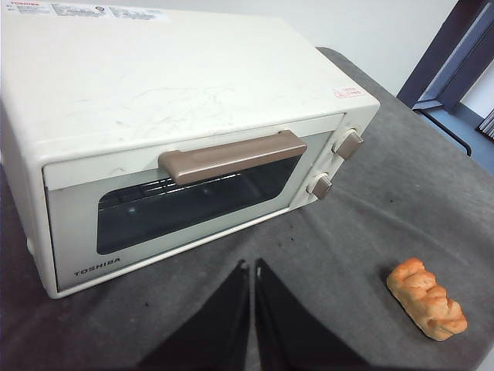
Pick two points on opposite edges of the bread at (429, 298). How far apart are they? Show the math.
Physical size ≈ 5.6 cm
Endpoints: (410, 316), (442, 287)
Size in pixels = sqrt((442 - 410)^2 + (316 - 287)^2) = 43 px
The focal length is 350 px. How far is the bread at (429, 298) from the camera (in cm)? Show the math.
Distance = focal length * physical size / size in pixels = 350 * 5.6 / 43 = 45.6 cm
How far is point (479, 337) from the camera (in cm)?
48.8
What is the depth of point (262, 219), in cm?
48.3
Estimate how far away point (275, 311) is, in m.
0.084
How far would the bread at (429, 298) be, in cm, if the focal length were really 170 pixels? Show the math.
Distance = focal length * physical size / size in pixels = 170 * 5.6 / 43 = 22.1 cm
